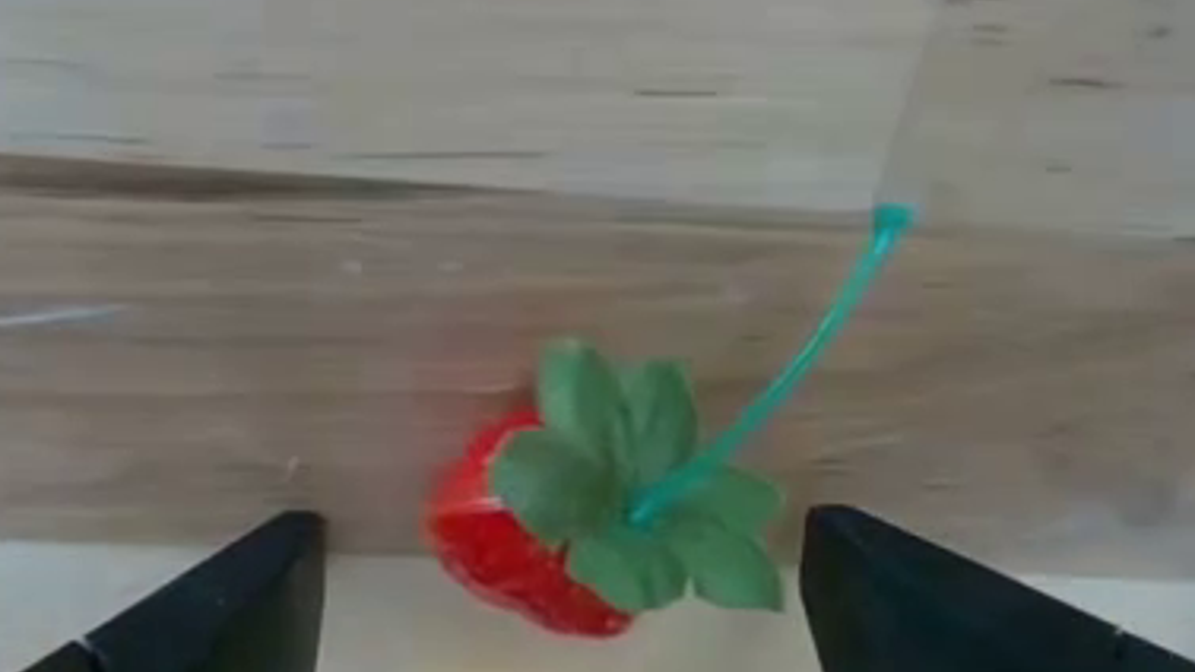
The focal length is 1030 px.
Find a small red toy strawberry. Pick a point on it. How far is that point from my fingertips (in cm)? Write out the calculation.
Where the fingertips would meet: pixel (582, 541), depth ≈ 10.9 cm
Small red toy strawberry: pixel (572, 553), depth ≈ 9.4 cm
Ahead = object depth - fingertip depth = 9.4 - 10.9 = -1.5 cm
Right of the fingertips ≈ -0.2 cm
Down from the fingertips ≈ -0.2 cm
Distance = √(ahead² + right² + down²) = √((-1.5)² + (-0.2)² + (-0.2)²) = 1.5 cm
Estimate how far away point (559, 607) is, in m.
0.097
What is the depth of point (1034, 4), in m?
0.085
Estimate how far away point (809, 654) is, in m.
0.132
